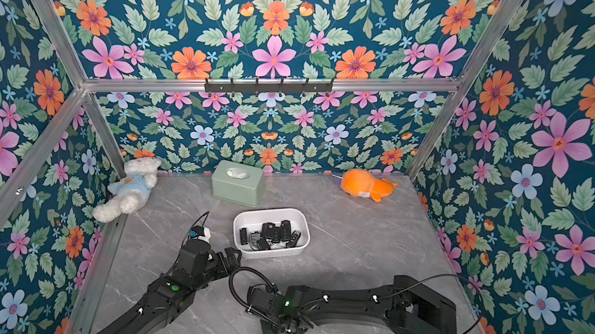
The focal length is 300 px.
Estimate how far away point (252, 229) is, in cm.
104.4
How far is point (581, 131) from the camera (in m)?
0.622
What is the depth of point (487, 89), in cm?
87.2
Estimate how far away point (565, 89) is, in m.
0.653
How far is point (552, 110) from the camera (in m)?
0.679
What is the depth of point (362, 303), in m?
0.508
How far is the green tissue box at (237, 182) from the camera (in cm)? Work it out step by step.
Actual size ≈ 19.4 cm
Edge pixels: (211, 180), (263, 185)
Size in pixels = √((263 - 211)² + (185 - 180)²) = 52 px
Distance = focal length · actual size / size in pixels = 300 · 19.4 / 52 = 111.9 cm
